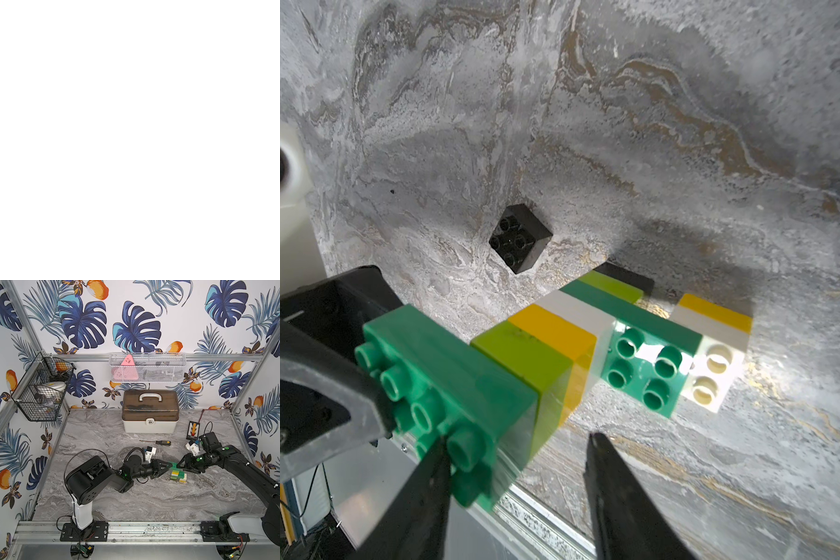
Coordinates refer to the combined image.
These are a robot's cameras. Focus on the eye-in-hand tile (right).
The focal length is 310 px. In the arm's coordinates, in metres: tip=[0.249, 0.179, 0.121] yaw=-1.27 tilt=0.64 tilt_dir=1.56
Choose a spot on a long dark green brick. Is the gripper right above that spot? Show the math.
Long dark green brick: at (447, 379)
Where the gripper would land: (526, 452)
Error right in the picture: about -0.021 m
Error up in the picture: about 0.021 m
Picture right, in the arm's axes = (cos(yaw), sin(yaw)) = (cos(-1.27), sin(-1.27)) = (0.296, -0.955)
Picture up, in the arm's axes = (-sin(yaw), cos(yaw)) = (0.955, 0.296)
Move = error right * picture right + error up * picture up = -0.021 * (0.296, -0.955) + 0.021 * (0.955, 0.296) = (0.014, 0.026) m
Target = tip + move = (0.249, 0.179) + (0.014, 0.026) = (0.263, 0.205) m
Length of the move = sqrt(0.014^2 + 0.026^2) = 0.030 m
Lined up (within 0.02 m)? 0.030 >= 0.02, so no
